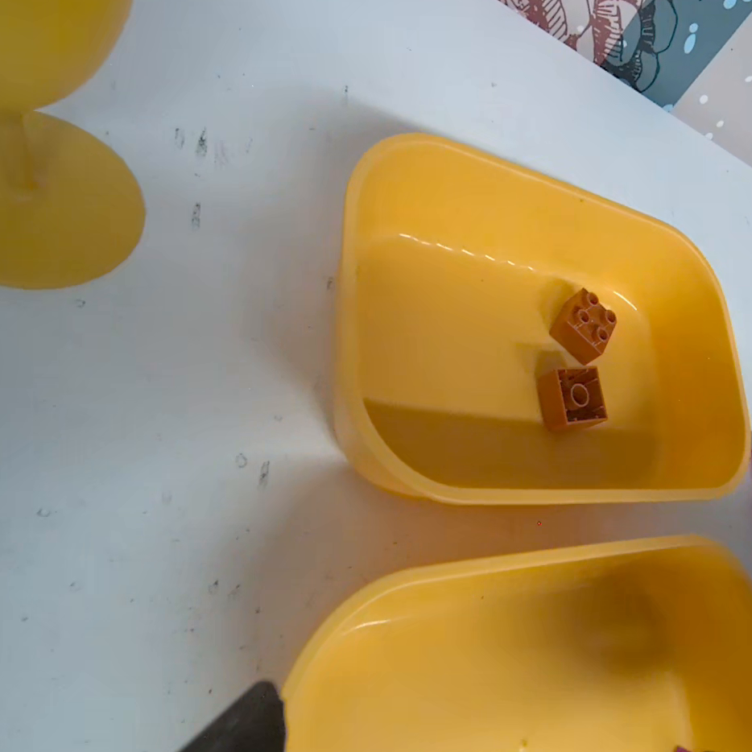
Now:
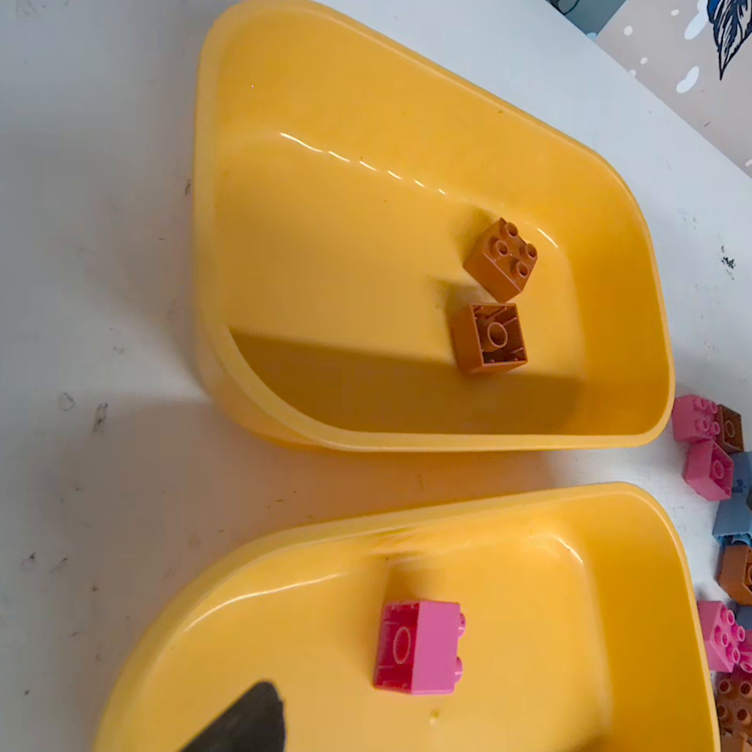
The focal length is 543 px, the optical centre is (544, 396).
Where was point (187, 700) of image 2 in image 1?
[322, 709]
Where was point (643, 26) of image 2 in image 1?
[718, 94]
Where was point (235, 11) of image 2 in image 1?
[374, 150]
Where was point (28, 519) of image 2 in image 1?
[214, 553]
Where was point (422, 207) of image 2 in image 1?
[513, 283]
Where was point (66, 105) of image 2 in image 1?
[245, 228]
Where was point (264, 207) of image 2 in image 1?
[386, 295]
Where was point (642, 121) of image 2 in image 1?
[719, 180]
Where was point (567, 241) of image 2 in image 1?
[644, 304]
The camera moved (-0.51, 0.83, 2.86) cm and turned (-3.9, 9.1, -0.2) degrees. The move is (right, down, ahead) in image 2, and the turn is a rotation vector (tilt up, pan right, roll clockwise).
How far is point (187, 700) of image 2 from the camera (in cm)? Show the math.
In image 1: (322, 709)
Lens distortion: small, but non-square pixels can throw off triangulation
Estimated depth ≈ 18.1 cm
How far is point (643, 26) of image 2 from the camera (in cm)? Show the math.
In image 1: (718, 94)
Lens distortion: small, but non-square pixels can throw off triangulation
Estimated depth ≈ 49.6 cm
